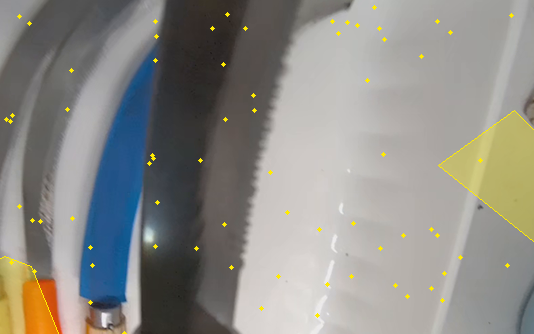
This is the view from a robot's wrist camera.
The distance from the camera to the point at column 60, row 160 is 199 millimeters.
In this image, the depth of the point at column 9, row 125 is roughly 183 millimeters.
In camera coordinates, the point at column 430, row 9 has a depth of 251 millimeters.
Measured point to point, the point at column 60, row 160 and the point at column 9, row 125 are 27 millimeters apart.
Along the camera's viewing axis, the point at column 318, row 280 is 302 millimeters out.
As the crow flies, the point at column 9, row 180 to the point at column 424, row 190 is 207 millimeters.
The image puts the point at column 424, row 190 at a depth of 264 millimeters.
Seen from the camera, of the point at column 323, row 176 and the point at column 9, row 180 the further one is the point at column 323, row 176.
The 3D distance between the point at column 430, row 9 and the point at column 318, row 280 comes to 148 millimeters.
